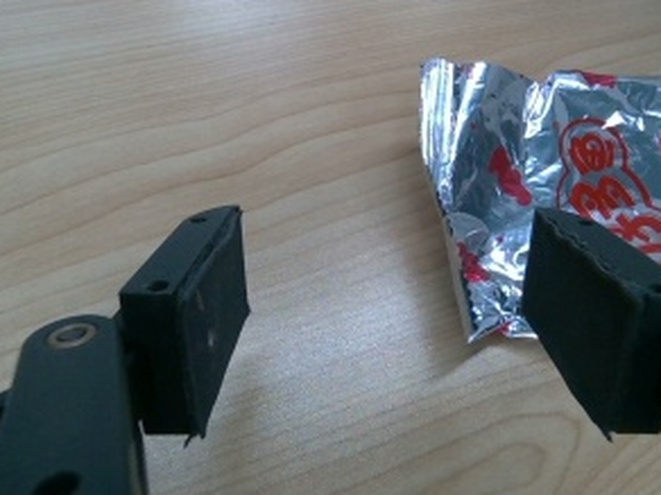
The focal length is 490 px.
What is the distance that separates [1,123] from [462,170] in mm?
153

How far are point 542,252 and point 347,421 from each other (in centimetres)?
6.5

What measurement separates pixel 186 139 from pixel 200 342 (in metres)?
0.11

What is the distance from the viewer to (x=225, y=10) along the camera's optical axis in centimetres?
20.8

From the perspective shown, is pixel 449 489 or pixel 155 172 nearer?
pixel 449 489

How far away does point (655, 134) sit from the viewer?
0.550 feet

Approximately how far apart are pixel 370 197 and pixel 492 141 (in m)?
0.04

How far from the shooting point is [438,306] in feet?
0.47

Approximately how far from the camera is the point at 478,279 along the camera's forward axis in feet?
0.47

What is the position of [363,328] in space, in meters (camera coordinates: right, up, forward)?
(0.010, -0.023, 0.140)

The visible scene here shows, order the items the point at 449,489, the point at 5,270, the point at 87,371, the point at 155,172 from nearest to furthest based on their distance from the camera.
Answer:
the point at 87,371, the point at 449,489, the point at 5,270, the point at 155,172

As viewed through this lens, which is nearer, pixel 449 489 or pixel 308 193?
pixel 449 489

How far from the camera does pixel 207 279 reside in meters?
0.08

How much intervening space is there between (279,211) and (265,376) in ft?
0.17

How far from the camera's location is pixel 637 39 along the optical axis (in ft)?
0.73

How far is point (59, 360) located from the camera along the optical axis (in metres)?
0.07

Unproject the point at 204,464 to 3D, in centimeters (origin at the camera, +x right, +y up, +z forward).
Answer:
(-3.0, -5.3, 12.0)

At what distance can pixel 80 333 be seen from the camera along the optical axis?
0.07 m

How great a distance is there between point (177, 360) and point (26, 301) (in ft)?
0.29

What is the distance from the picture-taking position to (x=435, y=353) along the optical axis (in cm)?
13.7

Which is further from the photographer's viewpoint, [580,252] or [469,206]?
[469,206]

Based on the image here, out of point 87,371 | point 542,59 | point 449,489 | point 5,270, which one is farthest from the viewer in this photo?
point 542,59

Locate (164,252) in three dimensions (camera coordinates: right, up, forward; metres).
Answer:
(-0.029, -0.001, 0.086)
